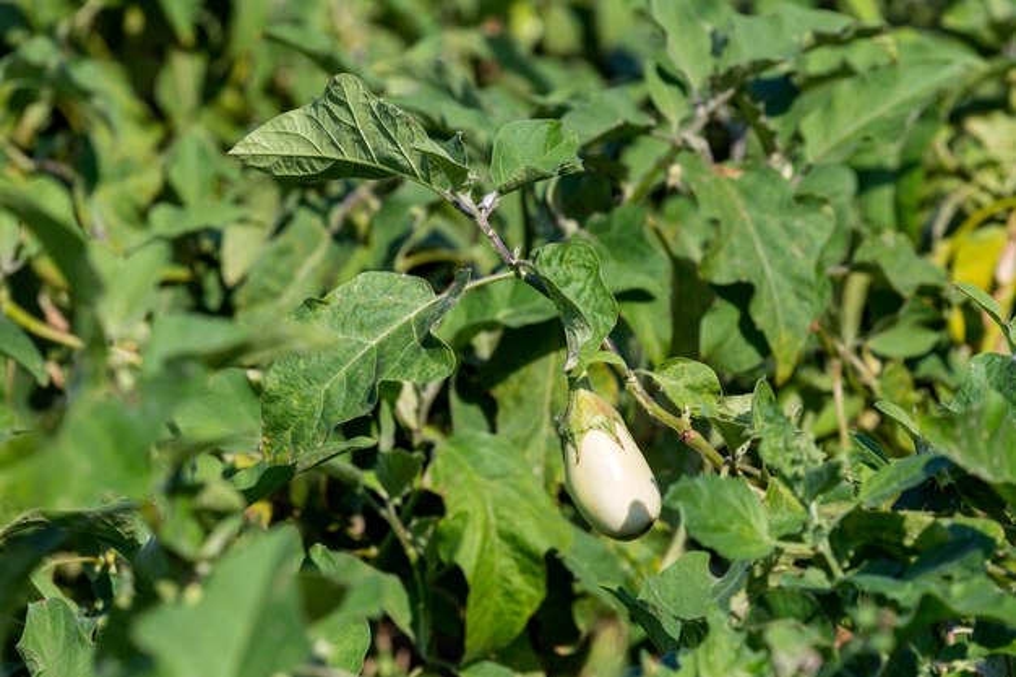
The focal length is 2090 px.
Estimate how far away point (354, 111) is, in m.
1.222
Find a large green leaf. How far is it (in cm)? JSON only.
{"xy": [346, 140], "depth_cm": 123.5}
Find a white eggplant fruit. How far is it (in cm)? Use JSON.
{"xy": [607, 470], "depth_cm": 120.7}
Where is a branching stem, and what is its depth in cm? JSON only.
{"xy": [609, 346], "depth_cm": 123.9}
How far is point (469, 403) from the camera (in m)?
1.618
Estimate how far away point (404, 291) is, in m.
1.265
